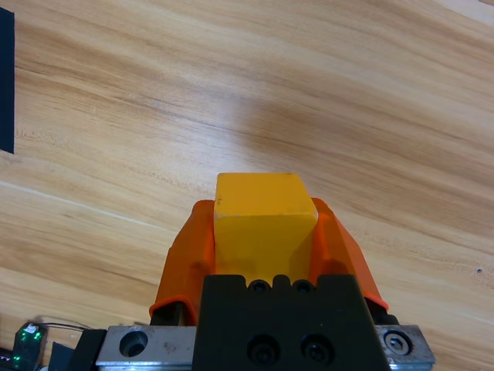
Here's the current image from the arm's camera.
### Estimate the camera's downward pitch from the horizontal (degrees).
69

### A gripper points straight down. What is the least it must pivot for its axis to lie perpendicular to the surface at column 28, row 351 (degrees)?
7

